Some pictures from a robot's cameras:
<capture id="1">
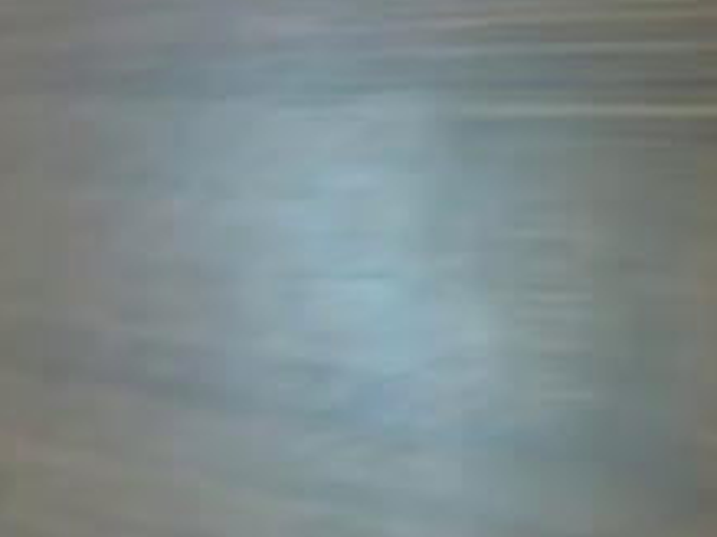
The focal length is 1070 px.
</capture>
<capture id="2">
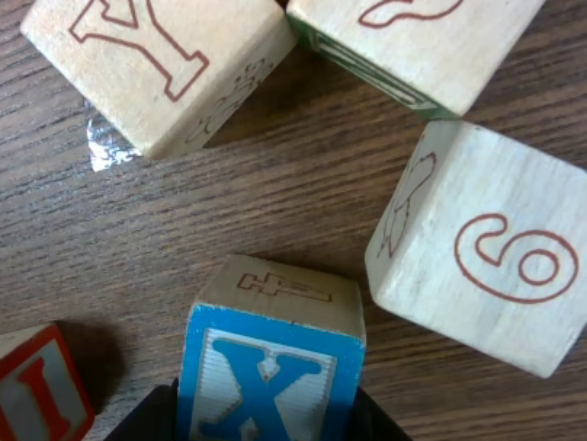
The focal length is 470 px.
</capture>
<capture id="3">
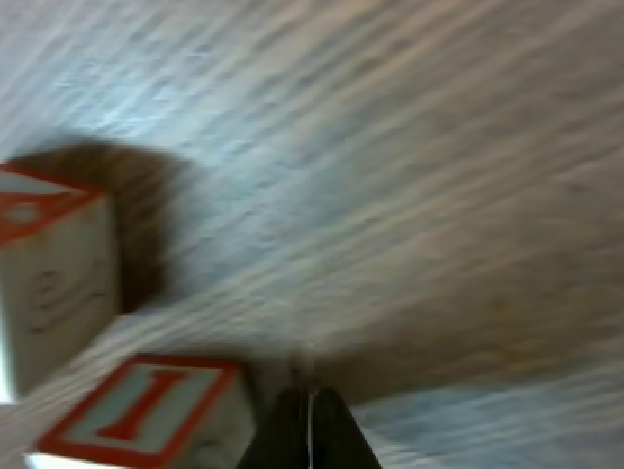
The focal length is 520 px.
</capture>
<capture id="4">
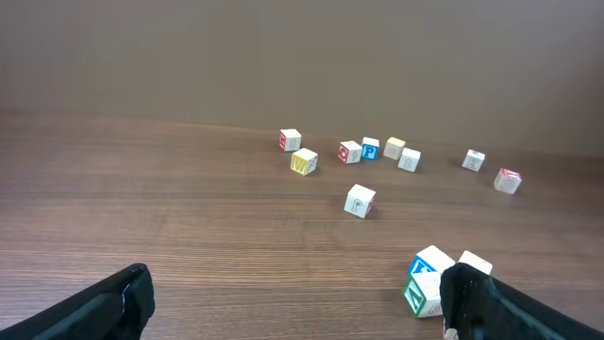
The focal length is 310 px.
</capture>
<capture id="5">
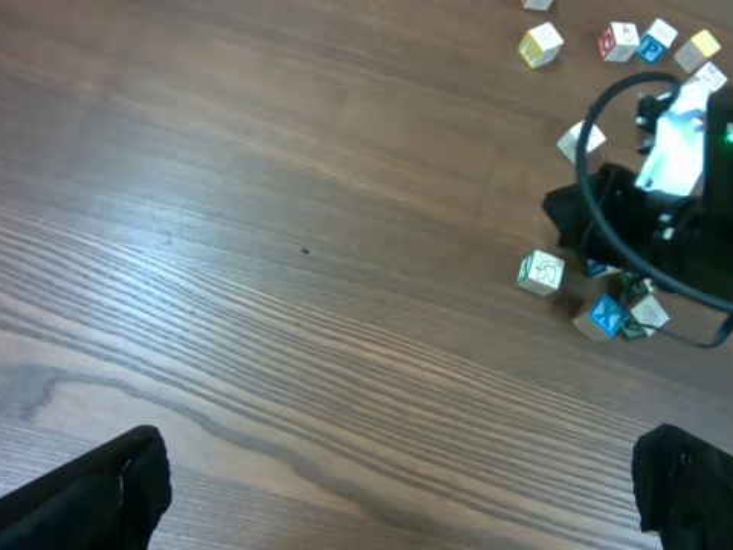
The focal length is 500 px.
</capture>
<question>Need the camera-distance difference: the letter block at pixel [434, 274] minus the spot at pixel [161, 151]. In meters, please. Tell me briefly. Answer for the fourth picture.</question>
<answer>Depth difference is -0.186 m.</answer>
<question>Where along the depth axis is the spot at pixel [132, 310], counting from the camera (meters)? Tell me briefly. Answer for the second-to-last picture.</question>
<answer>0.084 m, roughly.</answer>
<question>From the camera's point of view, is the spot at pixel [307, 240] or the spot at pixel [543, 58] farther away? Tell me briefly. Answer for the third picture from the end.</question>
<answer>The more distant is the spot at pixel [307, 240].</answer>
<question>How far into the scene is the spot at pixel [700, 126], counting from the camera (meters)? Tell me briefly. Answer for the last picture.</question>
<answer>Its depth is about 0.311 m.</answer>
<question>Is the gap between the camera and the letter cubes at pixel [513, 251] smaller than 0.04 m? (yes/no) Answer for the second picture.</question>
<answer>no</answer>
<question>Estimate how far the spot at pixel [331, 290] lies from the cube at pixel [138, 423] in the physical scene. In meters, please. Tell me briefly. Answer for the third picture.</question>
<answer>~0.043 m</answer>
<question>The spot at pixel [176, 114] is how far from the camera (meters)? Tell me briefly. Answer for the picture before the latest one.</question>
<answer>I'd estimate 0.584 m.</answer>
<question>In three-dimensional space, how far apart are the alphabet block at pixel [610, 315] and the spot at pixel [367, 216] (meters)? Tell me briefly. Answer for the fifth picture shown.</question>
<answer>~0.239 m</answer>
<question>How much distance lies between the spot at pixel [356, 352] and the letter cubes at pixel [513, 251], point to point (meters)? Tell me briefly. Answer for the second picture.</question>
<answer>Estimated: 0.029 m.</answer>
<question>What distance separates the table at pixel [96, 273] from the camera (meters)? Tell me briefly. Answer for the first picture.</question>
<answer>Roughly 0.198 m from the viewpoint.</answer>
